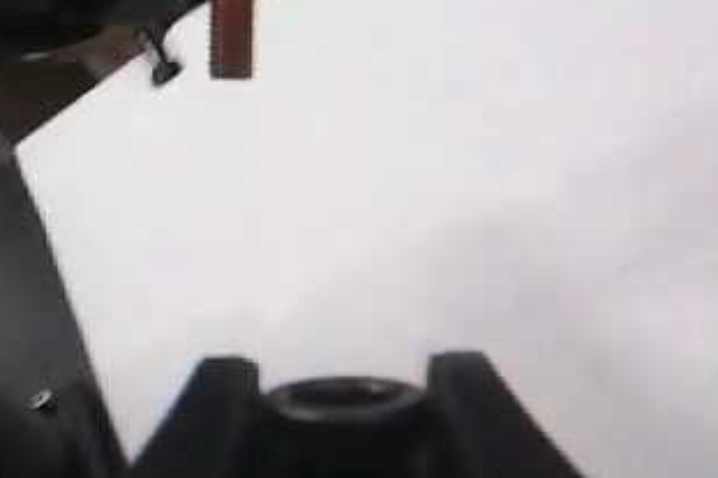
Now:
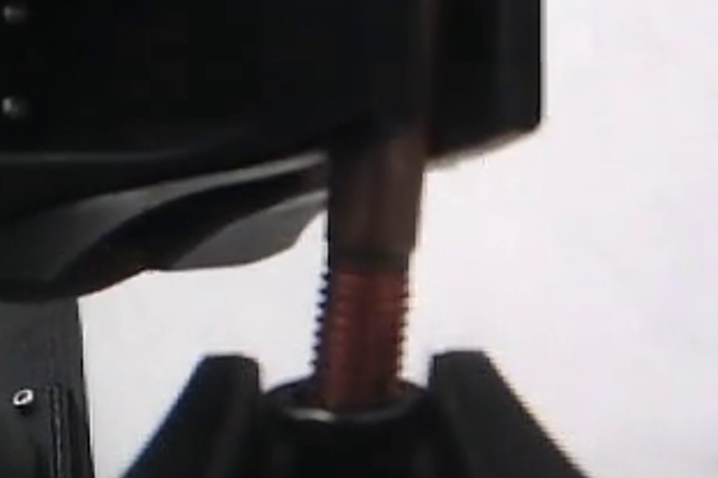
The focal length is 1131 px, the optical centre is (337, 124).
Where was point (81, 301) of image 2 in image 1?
[77, 313]
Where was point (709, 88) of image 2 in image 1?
out of view
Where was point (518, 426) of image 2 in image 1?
on the gripper
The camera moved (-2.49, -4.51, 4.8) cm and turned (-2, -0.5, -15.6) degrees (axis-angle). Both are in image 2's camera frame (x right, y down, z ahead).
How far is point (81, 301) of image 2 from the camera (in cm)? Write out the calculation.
In image 1: (77, 313)
Lens distortion: small
With the camera's turn undone = (77, 313) rotated by (2, 0.5, 15.6) degrees = (53, 198)
Parallax in y = 198 - 301 = -103 px
Pixels from centre = 198 - 124 = 74 px
Depth = (focal length * move down - pixels from centre * move ahead) / parallax = (1131 * (-4.51) - 74 * 4.8) / (-103) = (-5100.81 - 355.2) / (-103) = -5456.01 / (-103) = 53.0 cm
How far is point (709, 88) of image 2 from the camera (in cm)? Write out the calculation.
In image 1: out of view, so can't triangulate
Depth ≈ 52.2 cm
